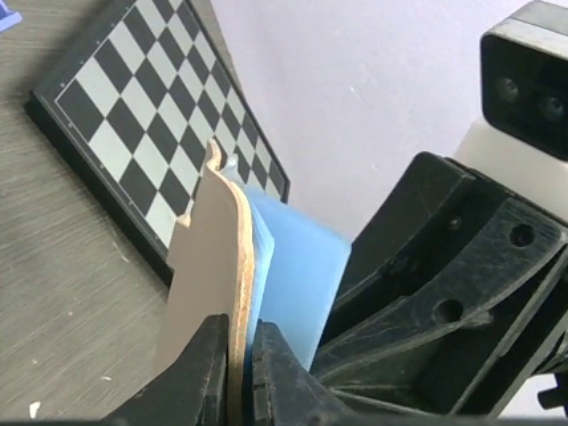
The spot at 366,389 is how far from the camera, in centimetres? approximately 19.1 centimetres
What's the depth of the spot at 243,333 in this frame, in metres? approximately 0.119 metres
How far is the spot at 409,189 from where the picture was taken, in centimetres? approximately 21.3 centimetres
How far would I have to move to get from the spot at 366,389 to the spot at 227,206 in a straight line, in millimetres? approximately 90 millimetres
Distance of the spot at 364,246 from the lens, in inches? approximately 8.2 inches
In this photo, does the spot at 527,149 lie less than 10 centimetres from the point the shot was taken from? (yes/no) no
